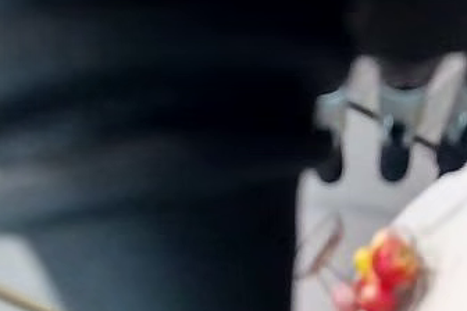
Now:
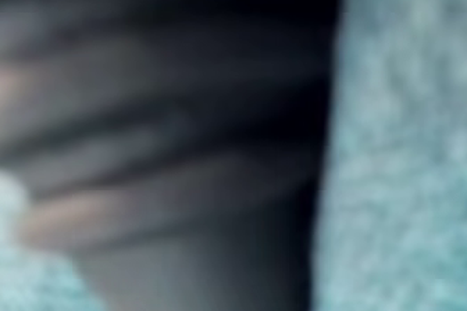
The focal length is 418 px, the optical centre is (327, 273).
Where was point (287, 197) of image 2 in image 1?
on the gripper
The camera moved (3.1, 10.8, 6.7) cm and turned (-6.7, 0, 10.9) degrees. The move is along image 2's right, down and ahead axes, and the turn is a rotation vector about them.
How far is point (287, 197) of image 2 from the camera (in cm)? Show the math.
Match in image 1: it moves with the camera, so can't triangulate
Estimated depth ≈ 5.7 cm
